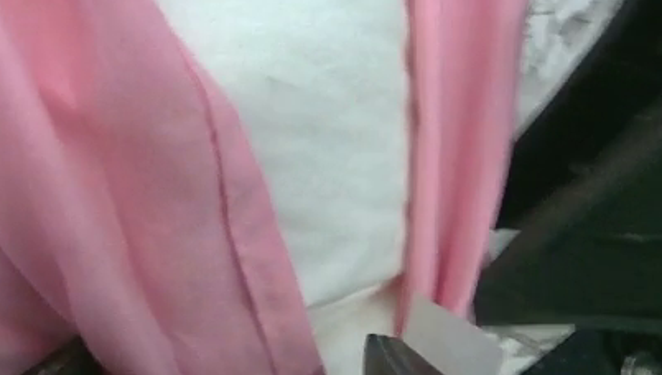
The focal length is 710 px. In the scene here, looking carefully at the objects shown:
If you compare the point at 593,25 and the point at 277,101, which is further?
the point at 593,25

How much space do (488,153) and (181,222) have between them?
0.079 metres

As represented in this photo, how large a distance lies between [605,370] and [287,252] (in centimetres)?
35.7

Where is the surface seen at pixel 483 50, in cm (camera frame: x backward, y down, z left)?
(-16.7, -3.0, -3.4)

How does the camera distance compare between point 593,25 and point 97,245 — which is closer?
point 97,245

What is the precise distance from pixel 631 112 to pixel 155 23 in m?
0.143

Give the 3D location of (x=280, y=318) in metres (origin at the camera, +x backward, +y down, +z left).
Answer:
(-0.142, 0.027, 0.010)

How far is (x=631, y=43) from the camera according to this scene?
20.3 centimetres

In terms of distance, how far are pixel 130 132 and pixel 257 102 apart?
0.095 ft

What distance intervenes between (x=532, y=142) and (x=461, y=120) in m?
0.056

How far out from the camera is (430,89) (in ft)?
0.532

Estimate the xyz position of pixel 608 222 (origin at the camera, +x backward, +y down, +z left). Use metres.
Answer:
(-0.168, 0.008, -0.063)

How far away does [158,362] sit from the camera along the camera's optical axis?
0.129m

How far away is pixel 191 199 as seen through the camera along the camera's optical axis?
130 mm

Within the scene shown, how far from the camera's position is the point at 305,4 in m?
0.142

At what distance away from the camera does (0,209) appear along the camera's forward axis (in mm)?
119

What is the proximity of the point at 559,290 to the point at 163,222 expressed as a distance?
101mm

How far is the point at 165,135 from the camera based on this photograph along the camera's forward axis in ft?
0.409

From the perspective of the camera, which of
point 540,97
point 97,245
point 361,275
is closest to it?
point 97,245

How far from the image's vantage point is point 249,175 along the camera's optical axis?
0.134 meters

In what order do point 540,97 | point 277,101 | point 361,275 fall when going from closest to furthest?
point 277,101 < point 361,275 < point 540,97

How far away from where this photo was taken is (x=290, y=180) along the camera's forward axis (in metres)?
0.152

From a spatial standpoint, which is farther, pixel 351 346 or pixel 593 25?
pixel 593 25
